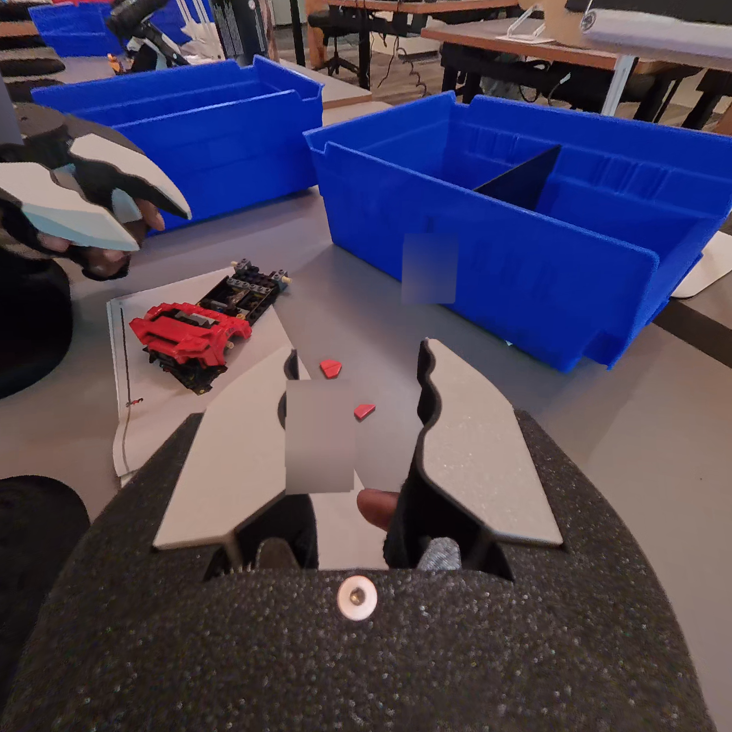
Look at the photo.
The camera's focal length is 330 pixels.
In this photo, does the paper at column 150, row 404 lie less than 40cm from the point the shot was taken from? Yes.
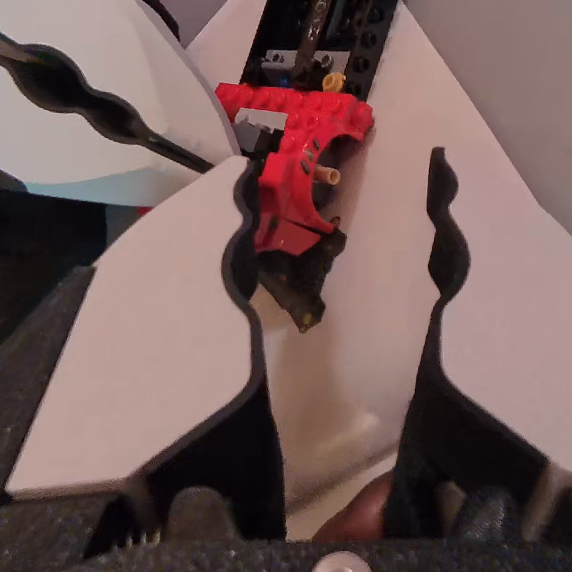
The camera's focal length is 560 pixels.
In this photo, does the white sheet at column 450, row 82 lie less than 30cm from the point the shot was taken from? Yes.
